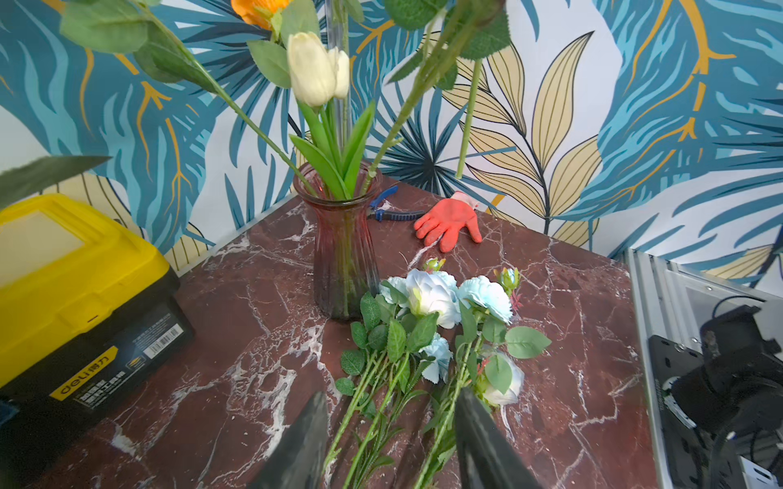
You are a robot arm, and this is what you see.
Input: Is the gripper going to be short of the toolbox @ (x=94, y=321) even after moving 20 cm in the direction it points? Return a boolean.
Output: False
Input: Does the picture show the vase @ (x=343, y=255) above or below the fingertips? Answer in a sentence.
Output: The vase @ (x=343, y=255) appears above the fingertips in the picture.
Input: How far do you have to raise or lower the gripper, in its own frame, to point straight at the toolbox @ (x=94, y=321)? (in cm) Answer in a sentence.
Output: Go 9.2 cm down.
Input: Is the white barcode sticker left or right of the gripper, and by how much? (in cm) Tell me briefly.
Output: 28.2 cm to the left or so.
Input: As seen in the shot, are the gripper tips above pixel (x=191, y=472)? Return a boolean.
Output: True.
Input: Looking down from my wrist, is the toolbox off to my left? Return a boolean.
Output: True
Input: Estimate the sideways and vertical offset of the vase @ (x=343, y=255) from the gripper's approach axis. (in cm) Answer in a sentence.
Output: Go 6.0 cm to the left and 8.3 cm down.
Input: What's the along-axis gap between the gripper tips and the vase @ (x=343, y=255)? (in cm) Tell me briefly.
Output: Estimated 24.4 cm.
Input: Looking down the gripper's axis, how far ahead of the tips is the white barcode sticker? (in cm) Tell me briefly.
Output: About 20.9 cm.
